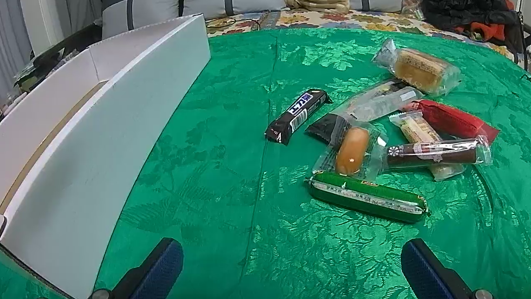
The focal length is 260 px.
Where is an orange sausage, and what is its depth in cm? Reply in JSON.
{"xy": [353, 149], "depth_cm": 23.5}
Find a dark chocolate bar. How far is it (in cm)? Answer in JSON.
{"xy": [297, 115], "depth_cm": 28.1}
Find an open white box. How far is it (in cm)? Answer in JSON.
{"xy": [90, 125], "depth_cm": 17.0}
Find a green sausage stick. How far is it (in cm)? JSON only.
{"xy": [366, 196], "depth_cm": 19.3}
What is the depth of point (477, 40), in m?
0.875
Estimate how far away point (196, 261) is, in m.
0.179
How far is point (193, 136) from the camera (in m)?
0.291
